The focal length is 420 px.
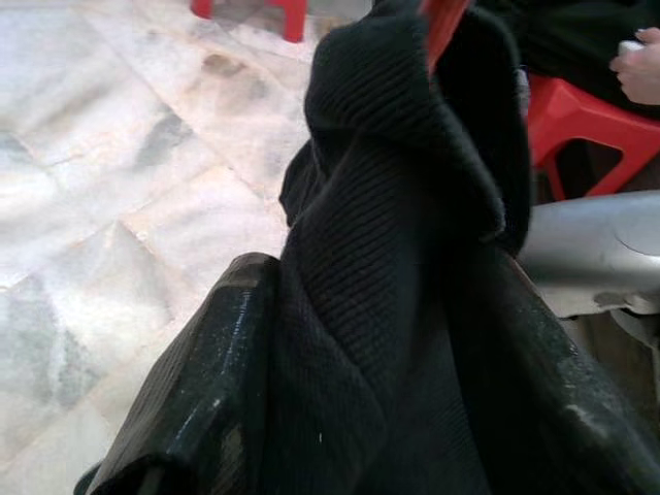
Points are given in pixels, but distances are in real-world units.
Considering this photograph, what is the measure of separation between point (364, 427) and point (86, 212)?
93.6 cm

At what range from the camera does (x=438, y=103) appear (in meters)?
0.063

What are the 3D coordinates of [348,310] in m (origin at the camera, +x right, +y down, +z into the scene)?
(0.002, 0.011, 0.068)

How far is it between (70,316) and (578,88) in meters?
1.034

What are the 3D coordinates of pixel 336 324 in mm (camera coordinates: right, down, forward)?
(0, 13, 68)

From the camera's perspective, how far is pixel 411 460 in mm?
82

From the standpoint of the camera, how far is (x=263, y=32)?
127.2 cm

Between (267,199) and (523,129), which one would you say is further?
(267,199)

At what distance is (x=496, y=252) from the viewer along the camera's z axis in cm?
7.9

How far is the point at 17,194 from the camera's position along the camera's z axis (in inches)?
32.32

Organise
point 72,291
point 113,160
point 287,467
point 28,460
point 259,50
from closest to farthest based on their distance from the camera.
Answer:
point 287,467
point 28,460
point 72,291
point 113,160
point 259,50

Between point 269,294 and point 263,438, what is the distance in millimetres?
23

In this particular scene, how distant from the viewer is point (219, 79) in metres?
1.121

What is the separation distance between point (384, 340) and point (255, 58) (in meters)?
1.292

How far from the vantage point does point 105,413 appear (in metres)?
0.689

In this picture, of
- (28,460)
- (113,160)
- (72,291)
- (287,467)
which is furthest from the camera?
(113,160)

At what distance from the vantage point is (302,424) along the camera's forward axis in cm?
6.5

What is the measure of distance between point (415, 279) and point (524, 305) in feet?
0.061

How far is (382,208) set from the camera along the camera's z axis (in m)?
0.070

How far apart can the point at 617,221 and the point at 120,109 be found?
3.398 feet

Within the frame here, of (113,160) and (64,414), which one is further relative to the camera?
(113,160)

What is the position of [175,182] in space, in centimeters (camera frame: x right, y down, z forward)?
(-36.0, -14.4, 93.3)
